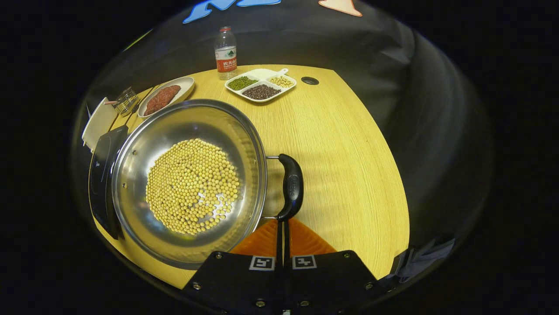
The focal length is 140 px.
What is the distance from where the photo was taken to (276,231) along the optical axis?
0.348ft

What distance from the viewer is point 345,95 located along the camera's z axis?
1.066 ft

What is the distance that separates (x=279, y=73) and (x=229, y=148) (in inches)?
11.99

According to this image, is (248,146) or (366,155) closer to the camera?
(248,146)

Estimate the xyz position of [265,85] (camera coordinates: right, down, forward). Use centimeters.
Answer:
(-3.7, -21.7, 30.6)

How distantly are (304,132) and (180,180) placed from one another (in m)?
0.229

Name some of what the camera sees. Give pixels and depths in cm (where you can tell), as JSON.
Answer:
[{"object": "induction cooktop", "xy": [103, 174]}, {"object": "light wood-grain table", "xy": [349, 144], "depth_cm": 23.9}, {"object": "pot", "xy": [188, 180], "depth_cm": 17.8}, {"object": "water bottle", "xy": [225, 52]}]

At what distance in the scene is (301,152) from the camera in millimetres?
224

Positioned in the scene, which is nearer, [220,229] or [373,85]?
[220,229]

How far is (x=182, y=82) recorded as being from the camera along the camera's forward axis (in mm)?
317

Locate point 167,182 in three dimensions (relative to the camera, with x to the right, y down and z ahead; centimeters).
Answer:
(-18.4, 3.9, 17.2)

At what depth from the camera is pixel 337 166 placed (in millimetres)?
214

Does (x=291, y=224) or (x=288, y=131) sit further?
(x=288, y=131)

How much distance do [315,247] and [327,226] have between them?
3.99 inches

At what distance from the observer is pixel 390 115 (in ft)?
1.485

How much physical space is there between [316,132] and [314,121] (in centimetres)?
3.2

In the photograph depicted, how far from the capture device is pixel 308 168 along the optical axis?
0.210 metres

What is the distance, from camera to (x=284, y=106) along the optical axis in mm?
279
